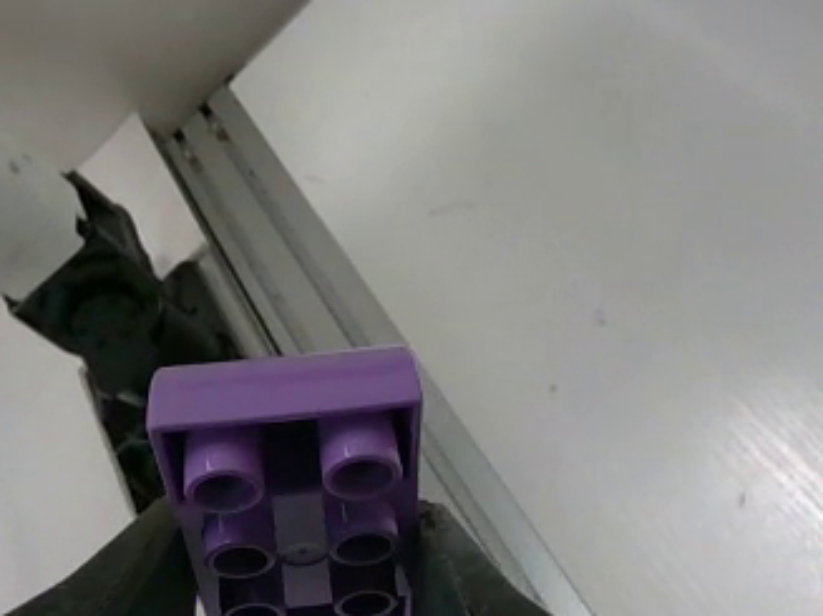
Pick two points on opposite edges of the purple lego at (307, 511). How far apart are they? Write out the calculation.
Actual span ~ 3.0 cm
Edge pixels: (181, 523), (416, 501)
Span in pixels = sqrt((416 - 181)**2 + (523 - 501)**2) = 236 px
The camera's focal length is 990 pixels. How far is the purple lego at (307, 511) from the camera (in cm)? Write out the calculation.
Depth = focal length * actual span / span in pixels = 990 * 3.0 / 236 = 12.6 cm
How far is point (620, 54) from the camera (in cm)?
52.6
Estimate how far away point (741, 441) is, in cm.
40.1
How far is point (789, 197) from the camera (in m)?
0.434
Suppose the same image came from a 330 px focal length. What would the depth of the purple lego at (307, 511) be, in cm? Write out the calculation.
Depth = focal length * actual span / span in pixels = 330 * 3.0 / 236 = 4.2 cm
